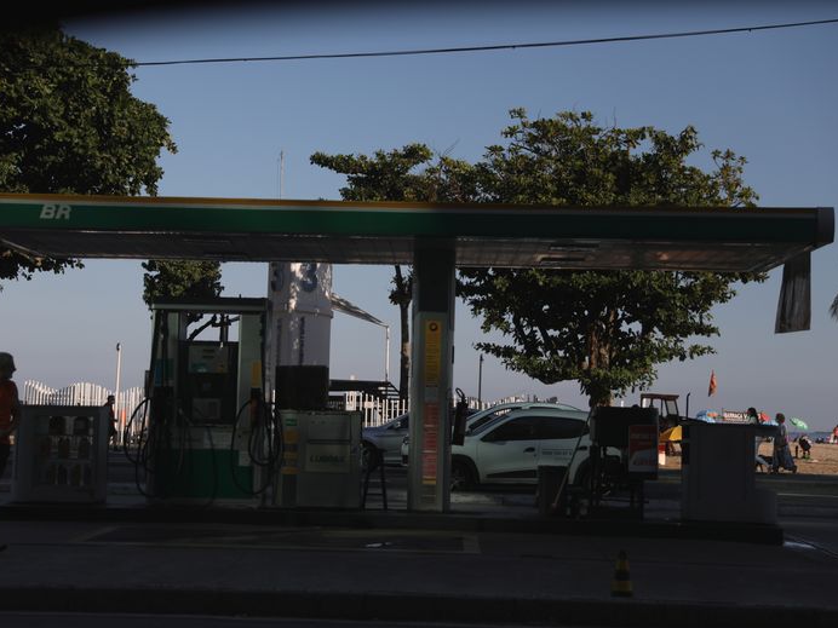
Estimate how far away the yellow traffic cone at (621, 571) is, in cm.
967.2
